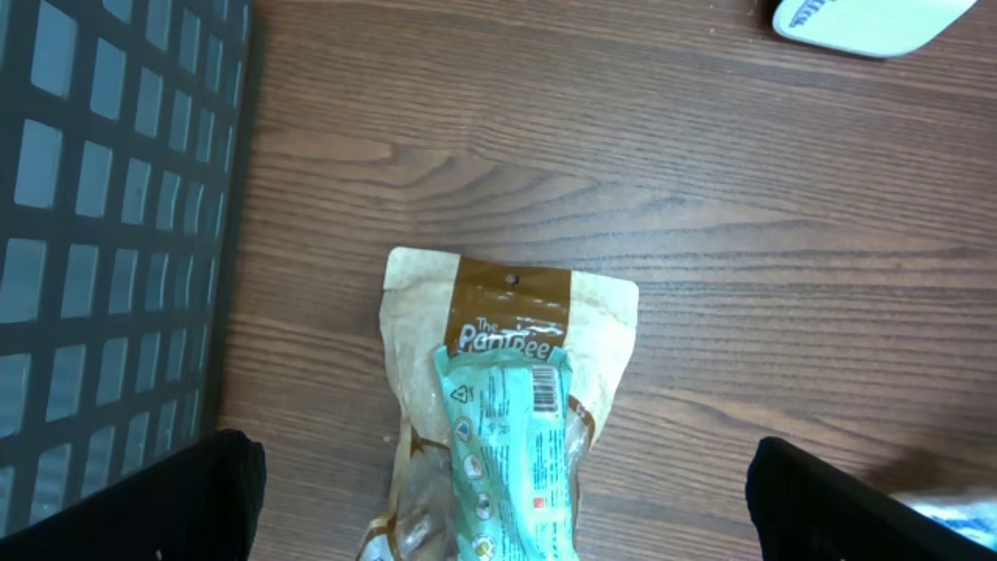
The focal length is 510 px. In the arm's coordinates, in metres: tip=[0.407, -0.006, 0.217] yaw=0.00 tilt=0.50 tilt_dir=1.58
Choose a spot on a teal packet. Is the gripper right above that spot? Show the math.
Teal packet: at (503, 387)
Going straight down, the gripper lands at: (500, 357)
Gap right in the picture: about 0.002 m
Gap up in the picture: about -0.014 m
Picture right, in the arm's axes = (cos(yaw), sin(yaw)) = (cos(0.00), sin(0.00)) = (1.000, 0.000)
Picture up, in the arm's axes = (-sin(yaw), cos(yaw)) = (0.000, 1.000)
Move = gap right * picture right + gap up * picture up = 0.002 * (1.000, 0.000) + (-0.014) * (0.000, 1.000) = (0.002, -0.014) m
Target = tip + move = (0.407, -0.006) + (0.002, -0.014) = (0.409, -0.020) m
Length of the move = sqrt(0.002^2 + (-0.014)^2) = 0.014 m
Lined up (within 0.02 m)? 0.014 < 0.02, so yes
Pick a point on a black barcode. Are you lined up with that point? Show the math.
Black barcode: at (546, 373)
Going straight down, the gripper lands at: (500, 357)
Gap right in the picture: about 0.025 m
Gap up in the picture: about -0.008 m
Picture right, in the arm's axes = (cos(yaw), sin(yaw)) = (cos(0.00), sin(0.00)) = (1.000, 0.000)
Picture up, in the arm's axes = (-sin(yaw), cos(yaw)) = (0.000, 1.000)
Move = gap right * picture right + gap up * picture up = 0.025 * (1.000, 0.000) + (-0.008) * (0.000, 1.000) = (0.025, -0.008) m
Target = tip + move = (0.407, -0.006) + (0.025, -0.008) = (0.432, -0.014) m
Length of the move = sqrt(0.025^2 + (-0.008)^2) = 0.026 m
Lined up (within 0.02 m)? 0.026 >= 0.02, so no
